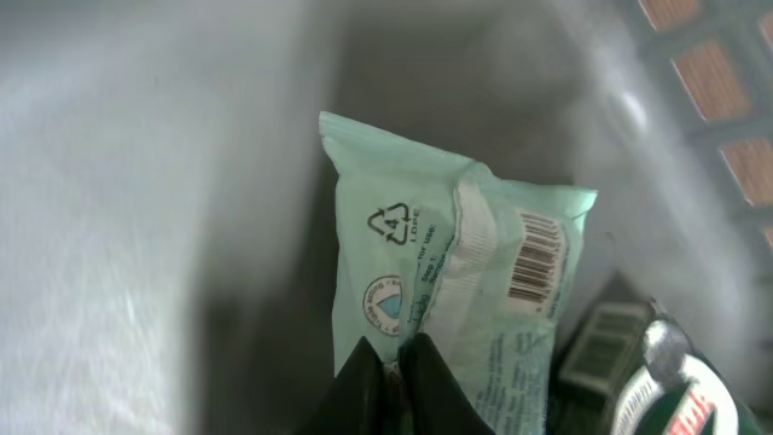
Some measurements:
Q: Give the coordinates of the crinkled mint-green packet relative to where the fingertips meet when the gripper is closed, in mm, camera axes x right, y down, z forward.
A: 19, -28, 4
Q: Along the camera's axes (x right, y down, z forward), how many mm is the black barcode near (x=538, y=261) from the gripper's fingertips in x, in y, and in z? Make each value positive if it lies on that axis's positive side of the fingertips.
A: 41, -22, 10
